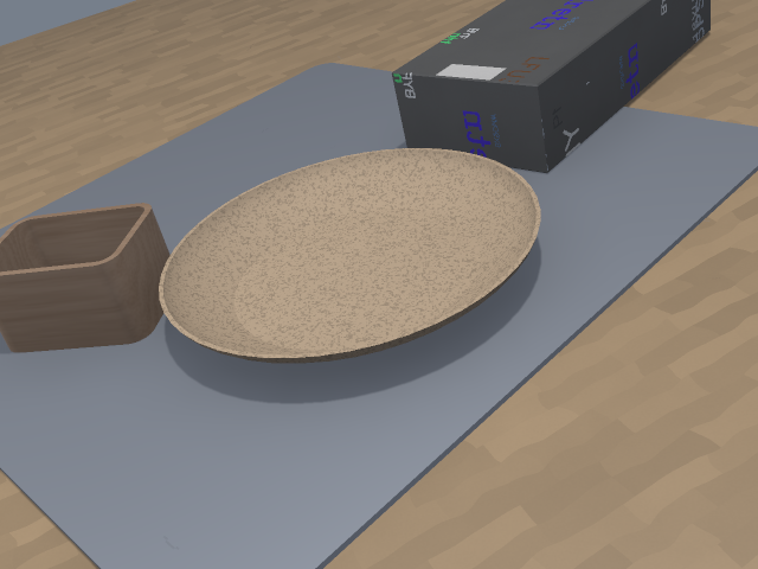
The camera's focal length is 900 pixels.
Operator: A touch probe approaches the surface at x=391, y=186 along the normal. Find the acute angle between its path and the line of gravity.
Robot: around 30 degrees
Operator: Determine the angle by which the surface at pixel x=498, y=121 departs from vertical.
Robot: around 0 degrees
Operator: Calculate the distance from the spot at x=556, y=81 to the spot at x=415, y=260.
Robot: around 0.116 m
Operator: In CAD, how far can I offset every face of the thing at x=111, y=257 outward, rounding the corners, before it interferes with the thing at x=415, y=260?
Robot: around 0.005 m
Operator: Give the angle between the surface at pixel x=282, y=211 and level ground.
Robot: around 31 degrees
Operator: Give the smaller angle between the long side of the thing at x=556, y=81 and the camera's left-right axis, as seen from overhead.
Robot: around 50 degrees
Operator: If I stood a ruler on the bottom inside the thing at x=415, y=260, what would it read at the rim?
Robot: around 0.019 m
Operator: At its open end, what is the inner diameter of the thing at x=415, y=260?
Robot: around 0.165 m
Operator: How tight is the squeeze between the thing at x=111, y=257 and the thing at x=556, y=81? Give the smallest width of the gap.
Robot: around 0.150 m
